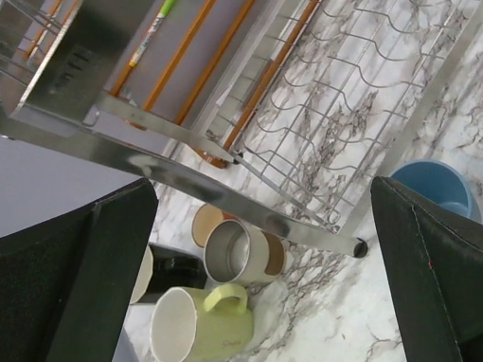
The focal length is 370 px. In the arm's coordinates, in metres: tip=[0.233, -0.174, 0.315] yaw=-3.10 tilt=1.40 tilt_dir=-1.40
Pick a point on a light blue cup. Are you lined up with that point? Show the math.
Light blue cup: pixel (430, 177)
Where the gripper would land if lowered straight down: (456, 272)
Error right in the image ≈ 0.012 m (measured parallel to the ground, though from here the point appears left of the landing spot)
Error up in the image ≈ 0.073 m
Image right, in the arm's axes = (cos(yaw), sin(yaw)) = (cos(-3.10), sin(-3.10)) = (-0.999, -0.042)
Image up, in the arm's axes = (-sin(yaw), cos(yaw)) = (0.042, -0.999)
Move = error right × image right + error up × image up = 0.012 × (-0.999, -0.042) + 0.073 × (0.042, -0.999) = (-0.009, -0.073) m
Target = tip + move = (0.233, -0.174) + (-0.009, -0.073) = (0.224, -0.247) m
Distance to move = √((-0.009)² + (-0.073)²) = 0.074 m
Lined up (within 0.02 m)? 0.074 ≥ 0.02, so no
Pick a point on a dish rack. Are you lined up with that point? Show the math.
Dish rack: pixel (53, 53)
Where the gripper would land if lowered straight down: (456, 272)
Error right in the image ≈ -0.081 m
Error up in the image ≈ 0.067 m
Image right, in the arm's axes = (cos(yaw), sin(yaw)) = (cos(-3.10), sin(-3.10)) = (-0.999, -0.042)
Image up, in the arm's axes = (-sin(yaw), cos(yaw)) = (0.042, -0.999)
Move = error right × image right + error up × image up = -0.081 × (-0.999, -0.042) + 0.067 × (0.042, -0.999) = (0.084, -0.064) m
Target = tip + move = (0.233, -0.174) + (0.084, -0.064) = (0.317, -0.238) m
Distance to move = √(0.084² + (-0.064)²) = 0.106 m
Lined up (within 0.02 m)? 0.106 ≥ 0.02, so no
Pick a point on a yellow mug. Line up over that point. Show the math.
Yellow mug: pixel (198, 324)
Where the gripper would land if lowered straight down: (456, 272)
Error right in the image ≈ -0.247 m
Error up in the image ≈ -0.044 m
Image right, in the arm's axes = (cos(yaw), sin(yaw)) = (cos(-3.10), sin(-3.10)) = (-0.999, -0.042)
Image up, in the arm's axes = (-sin(yaw), cos(yaw)) = (0.042, -0.999)
Move = error right × image right + error up × image up = -0.247 × (-0.999, -0.042) + (-0.044) × (0.042, -0.999) = (0.245, 0.054) m
Target = tip + move = (0.233, -0.174) + (0.245, 0.054) = (0.478, -0.120) m
Distance to move = √(0.245² + 0.054²) = 0.251 m
Lined up already (within 0.02 m)? 0.251 ≥ 0.02, so no
